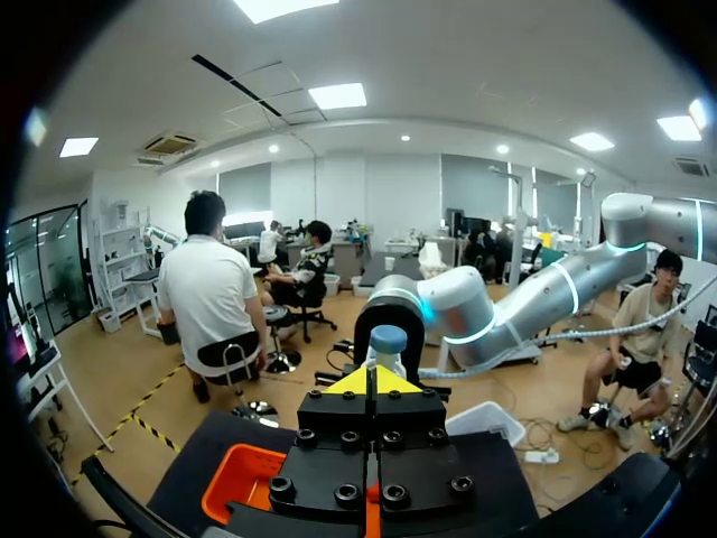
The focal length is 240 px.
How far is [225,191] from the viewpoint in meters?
4.765

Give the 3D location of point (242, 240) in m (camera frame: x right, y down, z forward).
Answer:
(-2.842, -0.883, 4.736)

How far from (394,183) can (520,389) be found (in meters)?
4.300

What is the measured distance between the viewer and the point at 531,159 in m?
3.617

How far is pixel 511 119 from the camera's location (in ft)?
7.517

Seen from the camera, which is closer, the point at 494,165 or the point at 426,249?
the point at 426,249

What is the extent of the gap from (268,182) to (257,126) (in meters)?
2.109

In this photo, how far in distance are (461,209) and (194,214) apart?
4.925m

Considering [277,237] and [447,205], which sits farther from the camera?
[447,205]

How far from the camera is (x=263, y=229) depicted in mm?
4826

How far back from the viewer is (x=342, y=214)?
4.739 m

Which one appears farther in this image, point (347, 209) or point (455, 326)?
point (347, 209)

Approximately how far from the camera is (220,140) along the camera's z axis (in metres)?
2.845

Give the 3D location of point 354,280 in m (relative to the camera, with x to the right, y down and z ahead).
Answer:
(-0.222, 0.013, 3.496)

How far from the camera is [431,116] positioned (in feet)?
8.942

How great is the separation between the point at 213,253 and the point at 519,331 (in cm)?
104.8

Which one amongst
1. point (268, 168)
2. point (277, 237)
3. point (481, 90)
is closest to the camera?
point (481, 90)

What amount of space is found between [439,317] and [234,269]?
87.8 centimetres

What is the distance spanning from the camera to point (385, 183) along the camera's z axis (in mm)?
4601

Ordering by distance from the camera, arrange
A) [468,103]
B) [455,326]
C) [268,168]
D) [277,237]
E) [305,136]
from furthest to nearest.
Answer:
1. [268,168]
2. [277,237]
3. [305,136]
4. [468,103]
5. [455,326]

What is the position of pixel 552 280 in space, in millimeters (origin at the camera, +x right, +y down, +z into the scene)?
(301, 1, 308)

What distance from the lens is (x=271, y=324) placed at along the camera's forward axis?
165.3cm

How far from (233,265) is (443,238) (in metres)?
4.007
